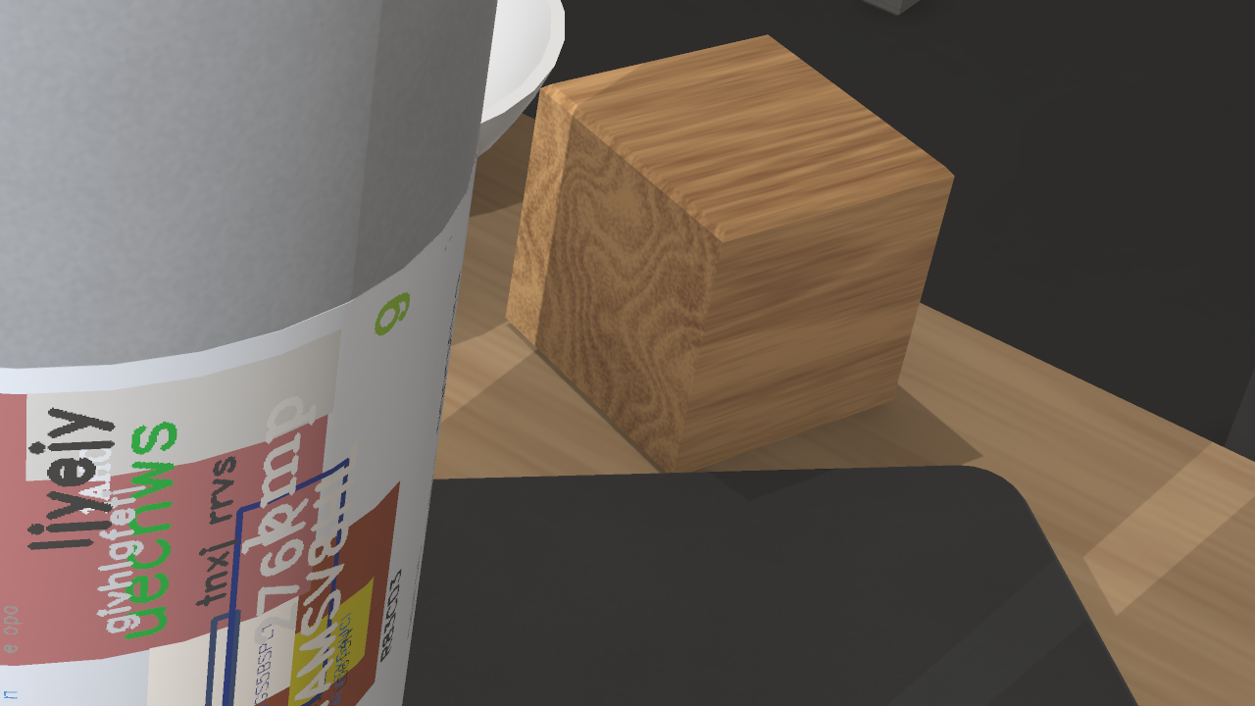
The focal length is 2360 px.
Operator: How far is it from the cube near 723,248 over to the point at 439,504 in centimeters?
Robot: approx. 6.7cm
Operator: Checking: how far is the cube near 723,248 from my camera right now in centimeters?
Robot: approx. 41.5cm
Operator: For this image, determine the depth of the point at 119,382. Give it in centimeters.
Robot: approx. 19.8cm
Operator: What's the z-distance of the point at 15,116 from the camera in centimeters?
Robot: approx. 18.1cm
